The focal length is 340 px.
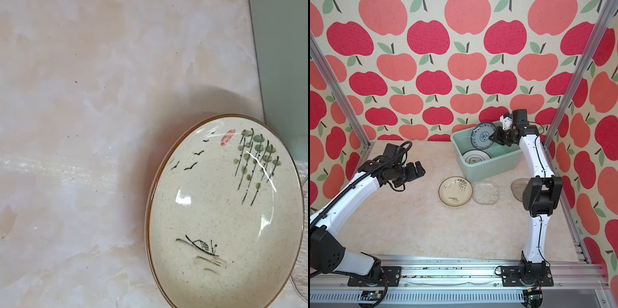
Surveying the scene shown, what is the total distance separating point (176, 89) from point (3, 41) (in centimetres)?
15.7

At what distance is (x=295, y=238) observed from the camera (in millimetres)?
361

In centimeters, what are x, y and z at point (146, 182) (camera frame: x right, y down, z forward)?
(-0.8, 2.3, 31.4)

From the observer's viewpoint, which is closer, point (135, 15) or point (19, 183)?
point (19, 183)

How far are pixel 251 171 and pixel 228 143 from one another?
0.135 ft

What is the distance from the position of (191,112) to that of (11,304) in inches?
8.63

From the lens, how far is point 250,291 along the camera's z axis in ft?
1.14

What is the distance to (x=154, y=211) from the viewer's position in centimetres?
30.8

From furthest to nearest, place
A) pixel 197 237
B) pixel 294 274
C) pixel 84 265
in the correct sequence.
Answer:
pixel 294 274 → pixel 197 237 → pixel 84 265

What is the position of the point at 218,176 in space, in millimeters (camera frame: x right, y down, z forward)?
(61, 19, 343)

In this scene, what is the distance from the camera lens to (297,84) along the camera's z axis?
327mm

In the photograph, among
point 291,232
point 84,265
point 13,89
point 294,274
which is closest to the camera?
point 13,89

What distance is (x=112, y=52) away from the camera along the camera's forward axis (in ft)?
0.96

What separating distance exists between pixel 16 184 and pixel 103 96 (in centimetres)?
9.8

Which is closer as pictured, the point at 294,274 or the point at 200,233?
the point at 200,233

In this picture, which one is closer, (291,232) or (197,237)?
(197,237)

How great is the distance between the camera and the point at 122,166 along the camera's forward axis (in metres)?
0.30

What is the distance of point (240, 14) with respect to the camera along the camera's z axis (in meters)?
0.36

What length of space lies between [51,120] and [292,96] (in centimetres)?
22.6

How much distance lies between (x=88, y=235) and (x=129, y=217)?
0.04m

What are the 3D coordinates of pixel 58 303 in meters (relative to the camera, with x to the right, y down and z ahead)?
(-0.080, 0.113, 0.279)

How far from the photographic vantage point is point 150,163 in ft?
1.03

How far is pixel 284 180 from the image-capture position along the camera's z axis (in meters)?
0.36
